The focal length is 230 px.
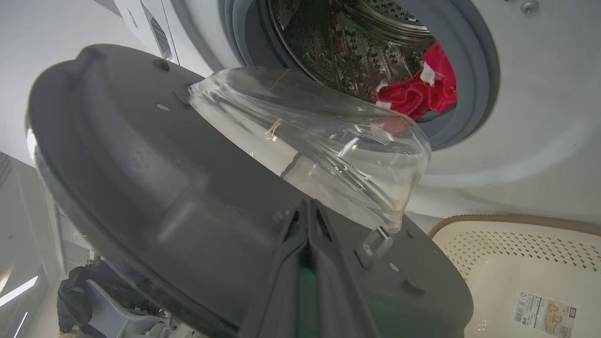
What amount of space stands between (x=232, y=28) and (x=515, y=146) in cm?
33.0

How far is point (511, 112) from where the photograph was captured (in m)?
0.192

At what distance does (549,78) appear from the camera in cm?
14.9

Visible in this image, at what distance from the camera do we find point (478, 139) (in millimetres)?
244

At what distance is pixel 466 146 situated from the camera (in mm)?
267

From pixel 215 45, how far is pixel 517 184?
418mm

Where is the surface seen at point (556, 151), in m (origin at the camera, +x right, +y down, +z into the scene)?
(0.235, -0.017, 0.200)

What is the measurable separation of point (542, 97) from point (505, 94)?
0.023 meters

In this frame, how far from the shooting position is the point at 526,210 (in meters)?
0.300

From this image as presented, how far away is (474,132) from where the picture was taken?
236 mm

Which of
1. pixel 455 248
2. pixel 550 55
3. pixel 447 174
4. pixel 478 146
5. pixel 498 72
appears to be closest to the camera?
pixel 550 55

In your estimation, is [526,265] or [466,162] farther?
[526,265]

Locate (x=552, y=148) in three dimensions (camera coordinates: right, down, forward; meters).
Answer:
(0.231, -0.019, 0.199)

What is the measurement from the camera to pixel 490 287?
0.436 meters

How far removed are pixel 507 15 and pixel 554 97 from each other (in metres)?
0.078

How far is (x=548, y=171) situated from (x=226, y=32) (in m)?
0.383

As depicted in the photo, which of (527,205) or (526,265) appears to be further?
(526,265)

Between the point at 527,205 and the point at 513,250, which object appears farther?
the point at 513,250

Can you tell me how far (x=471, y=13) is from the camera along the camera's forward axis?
5.49 inches

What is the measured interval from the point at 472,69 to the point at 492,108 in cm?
4.9

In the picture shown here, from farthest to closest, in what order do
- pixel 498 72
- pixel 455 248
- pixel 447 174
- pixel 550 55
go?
pixel 455 248 → pixel 447 174 → pixel 498 72 → pixel 550 55

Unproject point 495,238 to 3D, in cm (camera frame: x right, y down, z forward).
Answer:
(33.5, 11.8, 38.2)

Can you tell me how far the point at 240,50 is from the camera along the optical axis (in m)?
0.292
